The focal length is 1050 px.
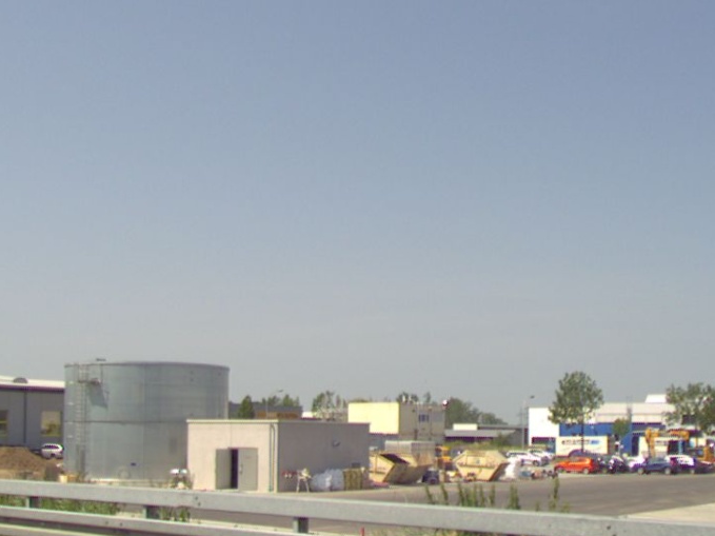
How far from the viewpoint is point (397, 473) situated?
219 feet

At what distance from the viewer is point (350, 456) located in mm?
62276

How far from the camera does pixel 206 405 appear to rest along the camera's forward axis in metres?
65.9

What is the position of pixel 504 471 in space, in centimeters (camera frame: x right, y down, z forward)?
(1072, 1446, 7539)

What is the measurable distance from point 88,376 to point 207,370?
736 centimetres

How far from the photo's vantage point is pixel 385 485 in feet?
219

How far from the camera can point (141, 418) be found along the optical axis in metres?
63.7

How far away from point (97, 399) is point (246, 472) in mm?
12496

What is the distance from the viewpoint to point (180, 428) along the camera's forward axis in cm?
6448

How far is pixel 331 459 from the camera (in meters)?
60.7

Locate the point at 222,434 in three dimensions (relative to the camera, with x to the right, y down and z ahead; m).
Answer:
(-7.75, 9.34, 59.58)

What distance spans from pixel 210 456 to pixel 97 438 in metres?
8.39

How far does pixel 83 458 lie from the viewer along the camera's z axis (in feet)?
211

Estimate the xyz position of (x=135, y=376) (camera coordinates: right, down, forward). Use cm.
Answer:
(-1368, 659, 6407)

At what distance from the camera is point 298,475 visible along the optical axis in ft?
191

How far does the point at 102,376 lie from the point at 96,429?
317 cm
